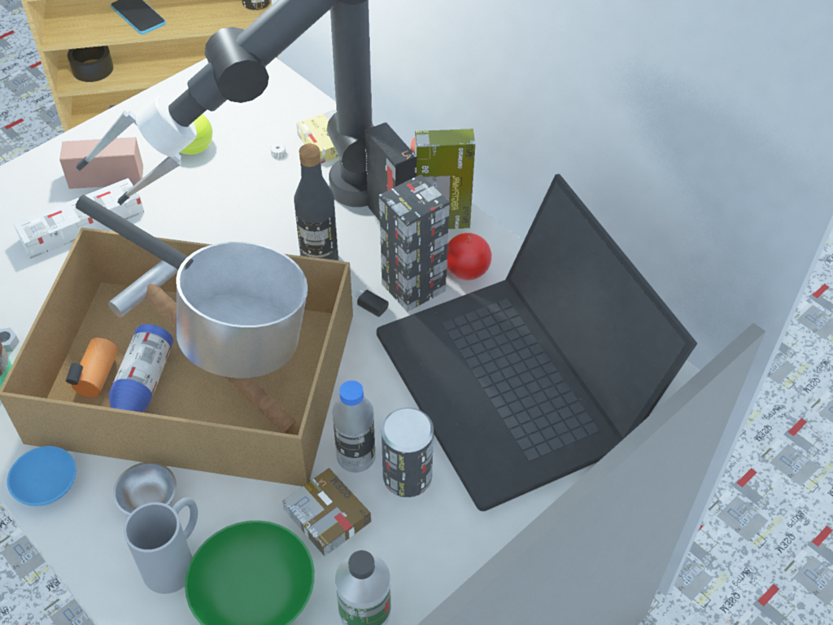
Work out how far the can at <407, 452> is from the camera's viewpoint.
1.33 m from the camera.

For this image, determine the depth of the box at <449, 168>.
Somewhere near 1.63 m.

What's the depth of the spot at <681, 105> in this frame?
Roughly 1.40 m.

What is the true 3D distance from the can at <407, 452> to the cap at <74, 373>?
They're about 0.49 m apart.

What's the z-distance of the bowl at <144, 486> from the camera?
It's 1.43 m away.

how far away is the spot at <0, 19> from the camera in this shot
Depth: 3.37 m.

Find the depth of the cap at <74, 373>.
1.47 m.

